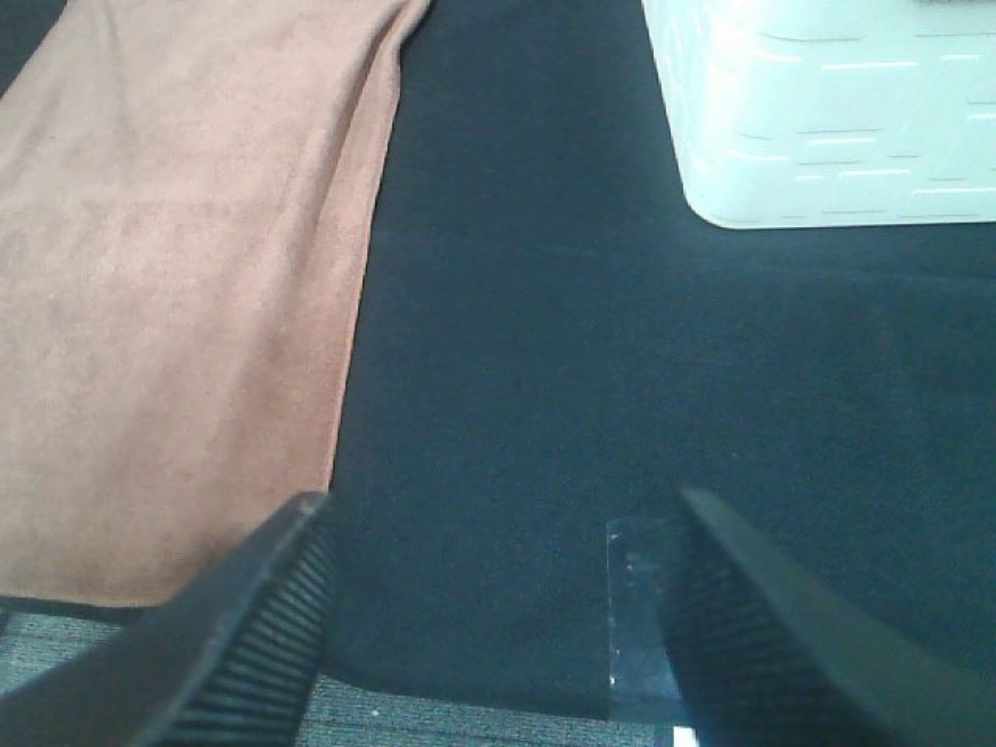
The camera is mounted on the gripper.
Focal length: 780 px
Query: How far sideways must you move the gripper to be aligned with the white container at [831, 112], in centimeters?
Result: right by 16.3 cm
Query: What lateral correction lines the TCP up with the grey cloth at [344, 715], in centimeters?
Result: left by 6.2 cm
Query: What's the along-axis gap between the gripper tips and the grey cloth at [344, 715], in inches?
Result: 6.2 in
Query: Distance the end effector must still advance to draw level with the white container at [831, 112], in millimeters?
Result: 281 mm
